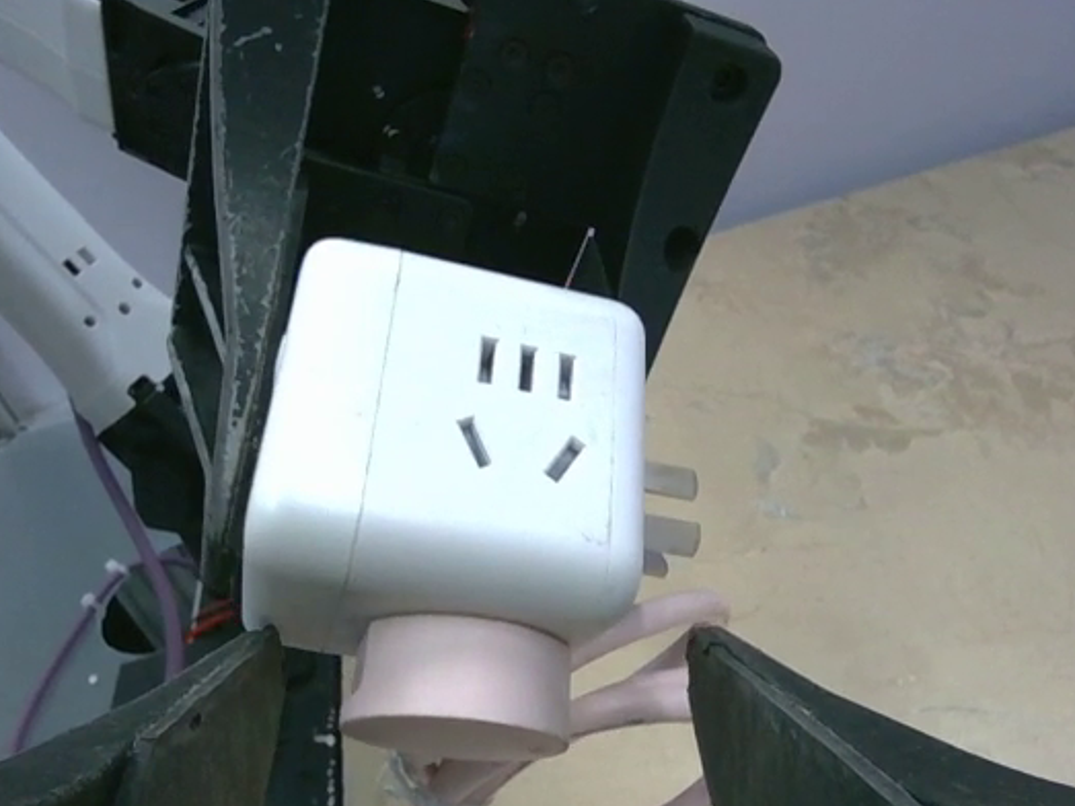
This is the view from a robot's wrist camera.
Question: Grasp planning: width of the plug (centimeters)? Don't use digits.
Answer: Six centimetres.

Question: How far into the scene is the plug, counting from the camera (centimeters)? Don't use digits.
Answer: Thirteen centimetres.

